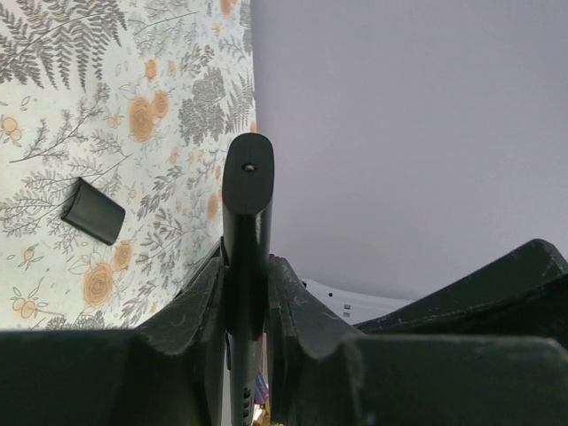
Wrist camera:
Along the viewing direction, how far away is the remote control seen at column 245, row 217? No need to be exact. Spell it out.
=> Four inches
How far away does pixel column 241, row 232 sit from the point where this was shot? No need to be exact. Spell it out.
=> Four inches
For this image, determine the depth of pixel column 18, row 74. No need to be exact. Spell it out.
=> Ten inches
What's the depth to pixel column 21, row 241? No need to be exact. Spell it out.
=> Ten inches
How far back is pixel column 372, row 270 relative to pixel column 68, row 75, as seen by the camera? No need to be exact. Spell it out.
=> Twenty-three inches
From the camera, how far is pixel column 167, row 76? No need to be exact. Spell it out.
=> Seventeen inches
